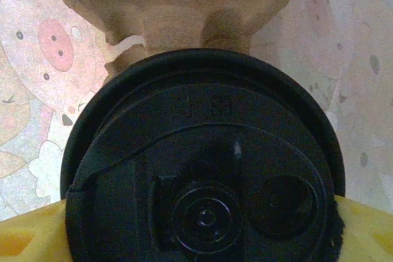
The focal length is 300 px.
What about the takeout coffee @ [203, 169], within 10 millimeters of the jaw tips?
nope
